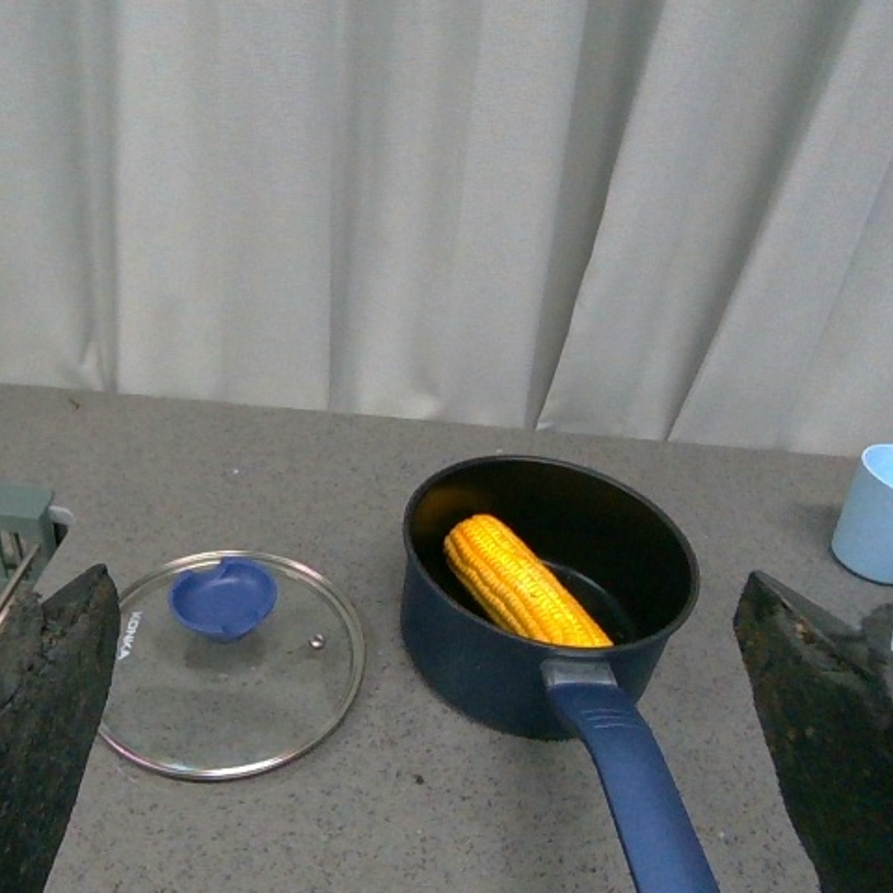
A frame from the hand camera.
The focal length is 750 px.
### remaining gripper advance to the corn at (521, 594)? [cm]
The fingertips would draw even with the corn at (521, 594) after a forward move of 25.8cm.

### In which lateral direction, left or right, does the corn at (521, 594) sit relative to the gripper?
To reach the corn at (521, 594), the hand has to go right.

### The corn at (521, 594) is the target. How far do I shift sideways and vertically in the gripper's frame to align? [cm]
In the gripper's own frame, pointing the fingers straight at the corn at (521, 594) calls for a shift of 8.9cm right and 21.9cm down.

